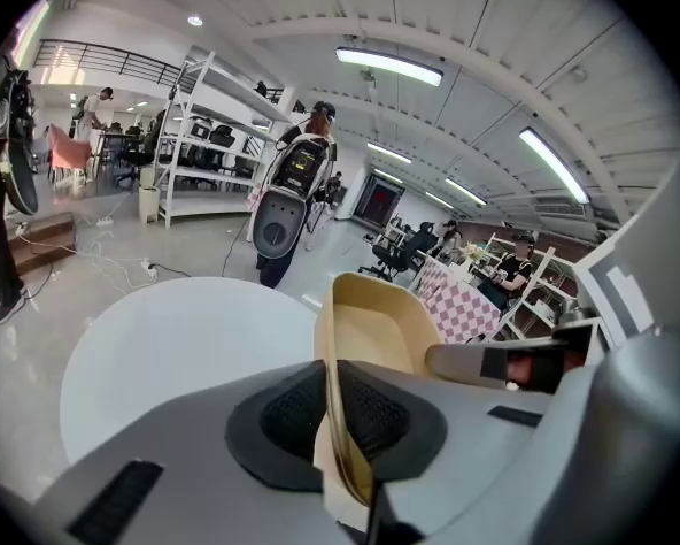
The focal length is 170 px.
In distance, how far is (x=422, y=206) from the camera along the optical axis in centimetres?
497.9

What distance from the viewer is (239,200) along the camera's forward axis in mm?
2556

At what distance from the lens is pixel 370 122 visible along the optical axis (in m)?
3.271

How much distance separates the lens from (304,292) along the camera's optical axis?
160.5 cm

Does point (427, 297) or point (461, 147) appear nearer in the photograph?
point (427, 297)

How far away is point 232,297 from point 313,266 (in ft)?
6.060

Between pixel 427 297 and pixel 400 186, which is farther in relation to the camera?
pixel 400 186

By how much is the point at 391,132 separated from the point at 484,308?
4157 millimetres

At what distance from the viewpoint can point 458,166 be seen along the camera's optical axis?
10.724 ft

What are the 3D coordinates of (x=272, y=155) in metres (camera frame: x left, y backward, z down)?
(1.184, -2.674, -2.141)

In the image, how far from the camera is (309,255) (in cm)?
241.7

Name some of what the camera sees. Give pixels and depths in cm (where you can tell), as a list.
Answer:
- container (375, 328)
- table (186, 339): 21.5 cm

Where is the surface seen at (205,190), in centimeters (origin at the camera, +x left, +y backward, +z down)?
(236.4, -240.0, -149.9)

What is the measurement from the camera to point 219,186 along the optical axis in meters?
2.815

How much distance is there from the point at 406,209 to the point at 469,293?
4.641 meters

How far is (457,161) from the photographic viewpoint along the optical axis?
3095 millimetres

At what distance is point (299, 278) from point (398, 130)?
3857 millimetres

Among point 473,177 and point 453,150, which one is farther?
point 473,177
